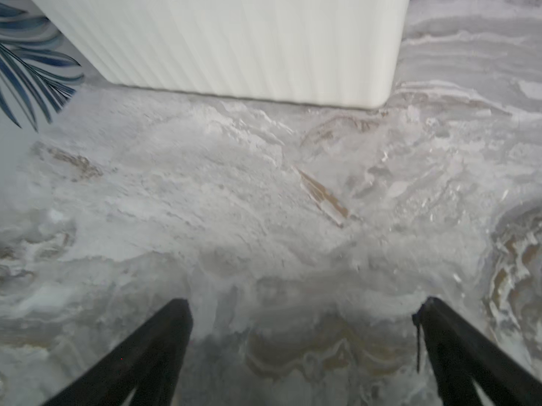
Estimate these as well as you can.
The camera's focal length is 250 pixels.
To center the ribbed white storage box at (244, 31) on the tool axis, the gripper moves 4.3cm left and 9.2cm up.
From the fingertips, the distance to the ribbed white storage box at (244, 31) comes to 16.9cm.
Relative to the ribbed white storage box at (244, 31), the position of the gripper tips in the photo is lower.
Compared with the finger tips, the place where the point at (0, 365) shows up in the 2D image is lower.
